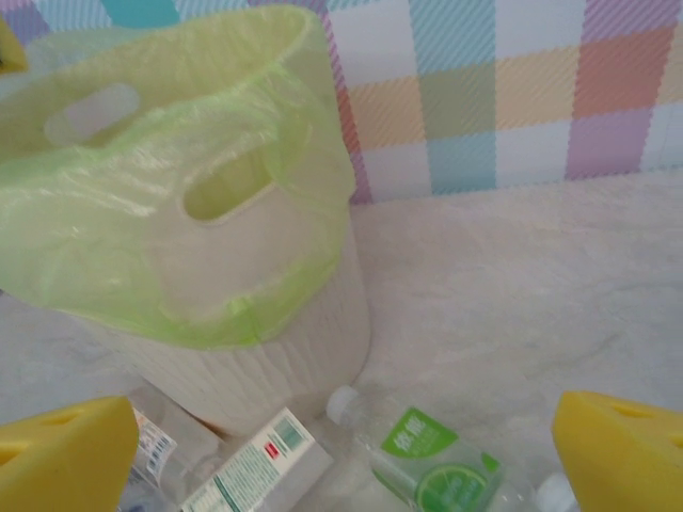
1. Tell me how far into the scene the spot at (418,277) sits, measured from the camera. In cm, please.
Approx. 48.7 cm.
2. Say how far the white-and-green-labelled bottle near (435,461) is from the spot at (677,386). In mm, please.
Approx. 214 mm.
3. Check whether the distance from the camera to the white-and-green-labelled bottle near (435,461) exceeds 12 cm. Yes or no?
Yes.
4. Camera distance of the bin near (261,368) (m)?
Approx. 0.306 m.
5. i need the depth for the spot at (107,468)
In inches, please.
Approx. 3.3 in.
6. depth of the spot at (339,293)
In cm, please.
Approx. 33.2 cm.
